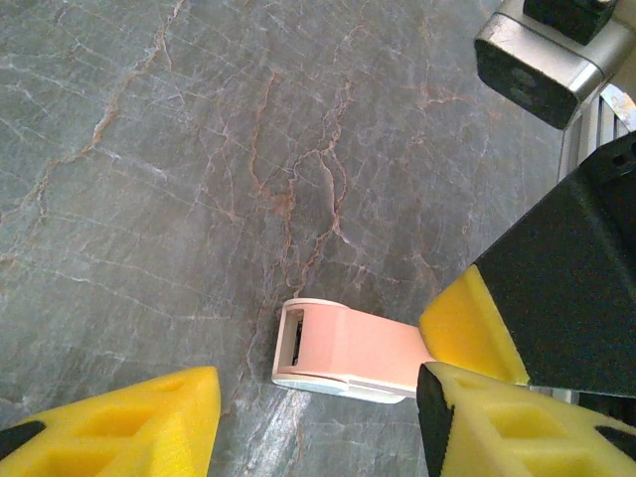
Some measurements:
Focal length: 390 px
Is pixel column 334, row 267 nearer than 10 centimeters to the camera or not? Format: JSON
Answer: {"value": false}
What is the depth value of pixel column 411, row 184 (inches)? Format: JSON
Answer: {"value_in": 8.4}
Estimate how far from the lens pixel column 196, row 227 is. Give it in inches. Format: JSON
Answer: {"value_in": 5.5}
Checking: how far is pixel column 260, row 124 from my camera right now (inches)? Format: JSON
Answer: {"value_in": 6.7}
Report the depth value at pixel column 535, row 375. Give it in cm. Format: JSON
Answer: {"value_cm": 10.2}
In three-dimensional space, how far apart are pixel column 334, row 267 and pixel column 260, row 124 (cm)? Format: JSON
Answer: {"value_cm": 7.0}
